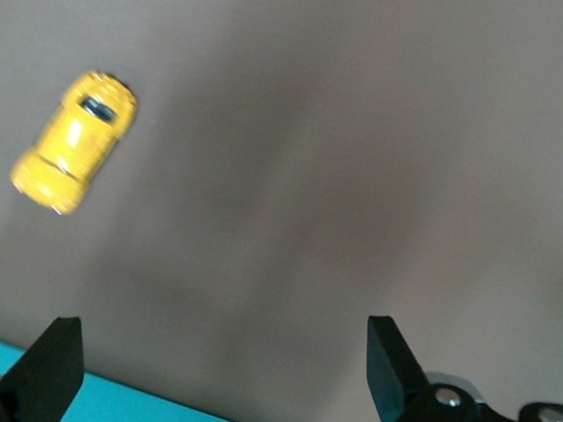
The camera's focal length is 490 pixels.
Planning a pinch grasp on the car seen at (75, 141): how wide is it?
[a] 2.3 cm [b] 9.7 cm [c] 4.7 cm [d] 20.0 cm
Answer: c
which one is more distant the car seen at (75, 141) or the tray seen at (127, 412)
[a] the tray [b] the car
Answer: a
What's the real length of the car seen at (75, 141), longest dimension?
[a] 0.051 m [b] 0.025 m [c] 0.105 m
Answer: c
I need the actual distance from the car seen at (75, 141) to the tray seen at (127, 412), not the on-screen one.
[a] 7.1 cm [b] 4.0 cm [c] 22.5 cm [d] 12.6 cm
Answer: c
